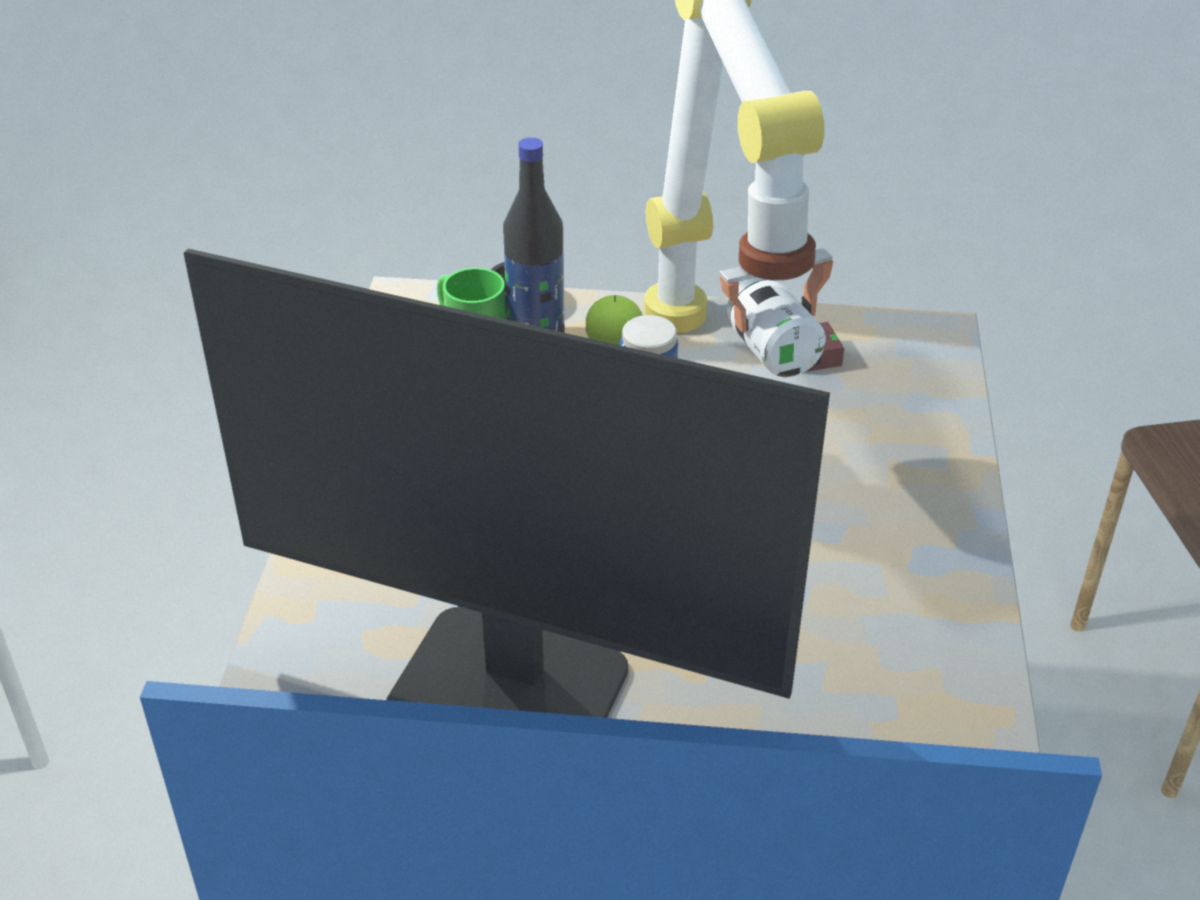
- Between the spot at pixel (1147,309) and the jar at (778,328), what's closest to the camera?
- the jar at (778,328)
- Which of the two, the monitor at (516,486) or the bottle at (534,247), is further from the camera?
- the bottle
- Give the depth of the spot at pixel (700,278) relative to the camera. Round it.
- 3.7 meters
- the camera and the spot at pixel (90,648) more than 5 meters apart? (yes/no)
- no
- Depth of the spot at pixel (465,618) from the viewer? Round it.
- 1.7 meters
